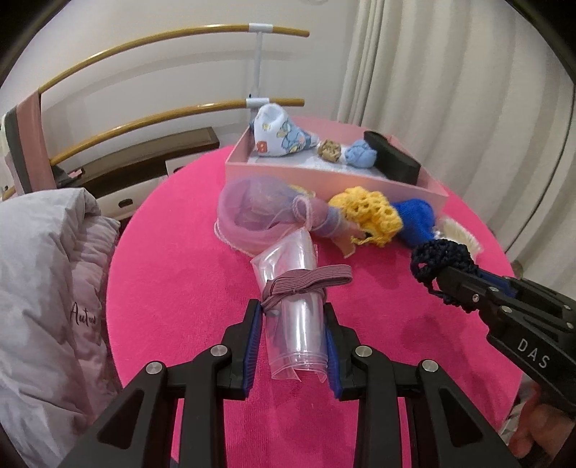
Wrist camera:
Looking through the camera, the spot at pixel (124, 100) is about 33.9 inches away.
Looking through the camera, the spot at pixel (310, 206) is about 7.4 inches away.
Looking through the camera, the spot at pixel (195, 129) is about 49.6 inches away.
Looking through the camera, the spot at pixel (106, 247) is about 18.4 inches away.
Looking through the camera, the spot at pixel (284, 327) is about 4.0 inches away.
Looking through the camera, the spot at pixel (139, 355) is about 5.7 inches away.
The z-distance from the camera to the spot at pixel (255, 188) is 7.8 inches.
